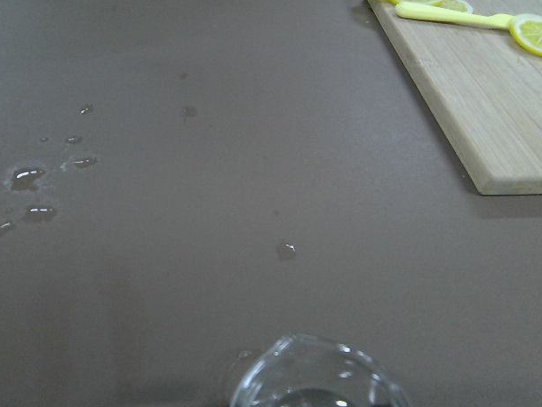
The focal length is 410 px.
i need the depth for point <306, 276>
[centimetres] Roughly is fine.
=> Around 23 centimetres
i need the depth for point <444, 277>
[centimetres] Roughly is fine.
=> Around 23 centimetres
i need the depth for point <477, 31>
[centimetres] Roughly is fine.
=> Around 41 centimetres
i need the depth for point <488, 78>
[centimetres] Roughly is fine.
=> Around 35 centimetres
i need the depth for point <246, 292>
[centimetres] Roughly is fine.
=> Around 22 centimetres
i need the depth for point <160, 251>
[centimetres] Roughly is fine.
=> Around 23 centimetres
